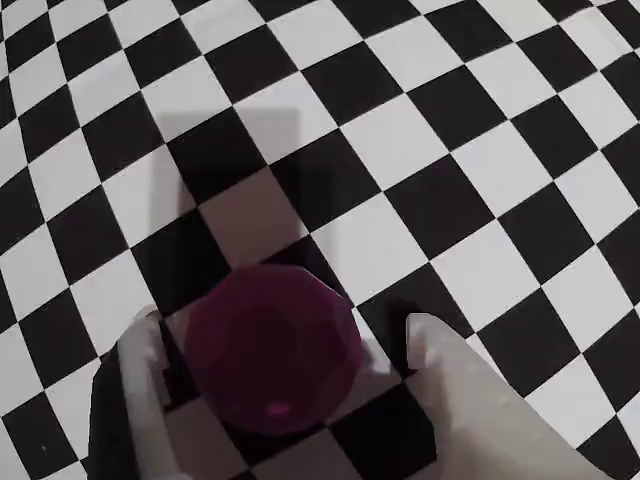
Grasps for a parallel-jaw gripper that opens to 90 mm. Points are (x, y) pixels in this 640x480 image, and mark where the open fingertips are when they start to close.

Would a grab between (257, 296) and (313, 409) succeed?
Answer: No

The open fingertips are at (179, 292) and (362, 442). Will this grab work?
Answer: Yes

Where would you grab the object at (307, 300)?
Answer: [[213, 460], [347, 247]]

